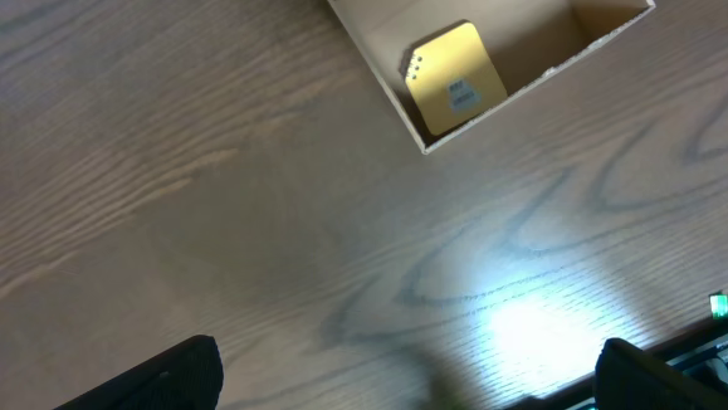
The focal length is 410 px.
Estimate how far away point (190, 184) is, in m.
0.427
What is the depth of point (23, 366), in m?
0.471
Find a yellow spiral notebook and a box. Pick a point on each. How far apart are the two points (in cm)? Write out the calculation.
Yellow spiral notebook: pixel (453, 79), depth ≈ 38.2 cm
Box: pixel (545, 25), depth ≈ 38.0 cm
Difference in the image plane ≈ 10.0 cm
Depth difference = 38.2 - 38.0 = 0.2 cm
Straight-line distance = sqrt(difference in the image plane^2 + depth difference^2) = sqrt(10.0^2 + 0.2^2) = 10.0 cm
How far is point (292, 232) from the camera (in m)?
0.424
